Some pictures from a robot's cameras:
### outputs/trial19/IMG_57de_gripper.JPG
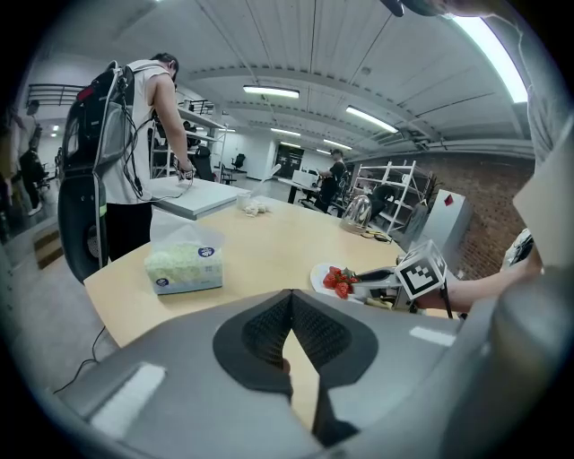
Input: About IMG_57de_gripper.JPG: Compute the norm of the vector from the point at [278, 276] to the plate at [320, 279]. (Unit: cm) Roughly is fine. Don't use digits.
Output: Ten centimetres.
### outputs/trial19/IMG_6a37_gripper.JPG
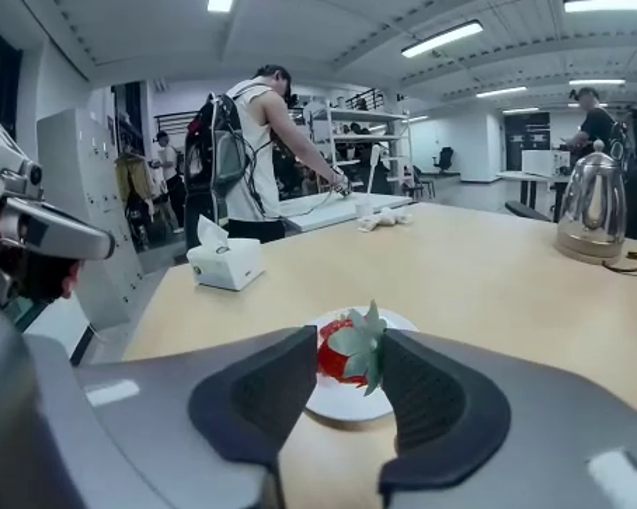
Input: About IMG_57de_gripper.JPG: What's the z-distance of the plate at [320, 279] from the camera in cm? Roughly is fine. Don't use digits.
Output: Thirty-one centimetres.
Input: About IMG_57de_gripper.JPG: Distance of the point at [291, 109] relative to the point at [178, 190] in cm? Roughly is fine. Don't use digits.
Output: Four hundred twenty-seven centimetres.
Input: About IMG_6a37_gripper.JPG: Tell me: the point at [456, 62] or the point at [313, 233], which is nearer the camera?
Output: The point at [313, 233].
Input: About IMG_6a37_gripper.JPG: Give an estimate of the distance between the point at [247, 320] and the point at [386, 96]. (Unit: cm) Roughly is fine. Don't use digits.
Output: Four hundred ninety-one centimetres.
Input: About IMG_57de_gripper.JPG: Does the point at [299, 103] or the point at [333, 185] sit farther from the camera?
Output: The point at [299, 103].
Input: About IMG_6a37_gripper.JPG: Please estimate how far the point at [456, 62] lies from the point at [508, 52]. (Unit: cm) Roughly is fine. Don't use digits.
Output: Ninety-four centimetres.
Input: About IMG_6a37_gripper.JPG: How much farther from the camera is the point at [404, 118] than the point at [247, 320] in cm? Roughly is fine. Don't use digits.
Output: Three hundred three centimetres.
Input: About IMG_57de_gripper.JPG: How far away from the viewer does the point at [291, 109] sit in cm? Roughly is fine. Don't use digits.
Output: Three hundred thirty-three centimetres.
